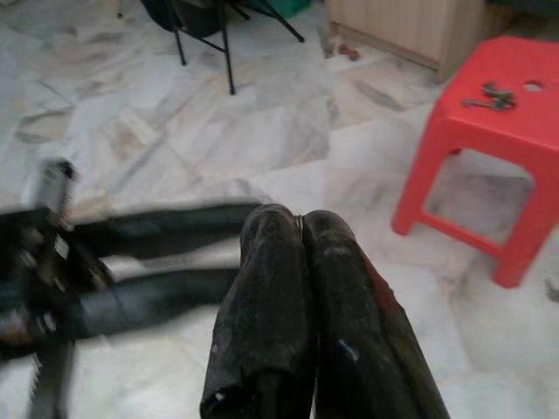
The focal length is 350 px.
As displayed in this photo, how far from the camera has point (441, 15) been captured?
41.94 inches

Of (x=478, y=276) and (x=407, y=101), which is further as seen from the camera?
(x=407, y=101)

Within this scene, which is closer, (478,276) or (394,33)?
(478,276)

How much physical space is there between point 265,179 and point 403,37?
703 millimetres

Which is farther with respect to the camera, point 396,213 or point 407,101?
point 407,101

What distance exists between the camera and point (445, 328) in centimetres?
84.0

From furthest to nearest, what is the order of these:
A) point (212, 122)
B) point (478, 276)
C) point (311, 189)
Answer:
point (212, 122), point (311, 189), point (478, 276)

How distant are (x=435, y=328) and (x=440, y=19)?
91.4cm

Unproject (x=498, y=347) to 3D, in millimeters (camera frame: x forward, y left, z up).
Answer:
(802, -505, -332)

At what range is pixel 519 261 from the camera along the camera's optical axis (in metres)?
0.78

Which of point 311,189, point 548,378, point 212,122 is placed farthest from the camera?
point 212,122

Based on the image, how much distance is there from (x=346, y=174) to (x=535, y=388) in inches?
27.87

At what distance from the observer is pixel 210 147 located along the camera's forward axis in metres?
1.33

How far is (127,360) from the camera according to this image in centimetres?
95.2

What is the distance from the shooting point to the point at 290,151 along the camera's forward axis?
1.23 metres

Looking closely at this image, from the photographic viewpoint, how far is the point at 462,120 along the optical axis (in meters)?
0.62

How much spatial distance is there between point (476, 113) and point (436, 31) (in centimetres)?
64.4

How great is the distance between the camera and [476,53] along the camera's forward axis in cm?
71.2

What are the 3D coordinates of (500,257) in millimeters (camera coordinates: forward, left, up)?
(803, -511, -124)

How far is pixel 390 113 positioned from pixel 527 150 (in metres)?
0.69

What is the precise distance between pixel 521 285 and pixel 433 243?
0.720 feet

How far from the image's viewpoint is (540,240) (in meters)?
0.72

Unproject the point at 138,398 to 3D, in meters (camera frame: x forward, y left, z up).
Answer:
(0.894, 0.363, -0.500)
